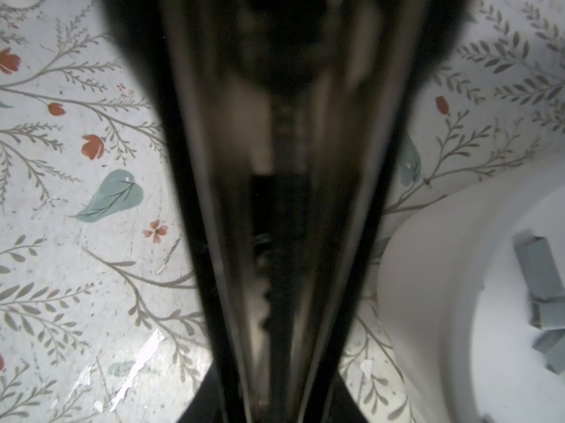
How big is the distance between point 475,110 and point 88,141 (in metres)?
0.20

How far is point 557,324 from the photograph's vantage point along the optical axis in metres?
0.13

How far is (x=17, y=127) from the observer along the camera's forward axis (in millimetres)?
110

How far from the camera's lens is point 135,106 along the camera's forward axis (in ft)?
0.38

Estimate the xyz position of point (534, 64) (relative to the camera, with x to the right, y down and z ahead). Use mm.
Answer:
(138, -76, 134)

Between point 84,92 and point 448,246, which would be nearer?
point 448,246

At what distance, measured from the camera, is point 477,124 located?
0.13 metres

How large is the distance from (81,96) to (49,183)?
4.3cm

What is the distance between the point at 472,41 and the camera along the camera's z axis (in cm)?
13.1

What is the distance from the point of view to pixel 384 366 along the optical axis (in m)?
0.13

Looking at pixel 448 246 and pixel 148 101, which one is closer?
pixel 448 246

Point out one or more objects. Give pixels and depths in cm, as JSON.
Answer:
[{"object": "staples", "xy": [540, 270], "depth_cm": 12.9}, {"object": "dish", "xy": [421, 279], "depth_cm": 7.8}]

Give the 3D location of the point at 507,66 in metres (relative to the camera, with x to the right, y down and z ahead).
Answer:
(0.123, -0.075, 0.133)

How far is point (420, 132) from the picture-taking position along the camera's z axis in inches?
5.04

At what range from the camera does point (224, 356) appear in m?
0.12

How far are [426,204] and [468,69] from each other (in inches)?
2.87

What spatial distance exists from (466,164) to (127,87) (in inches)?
7.08
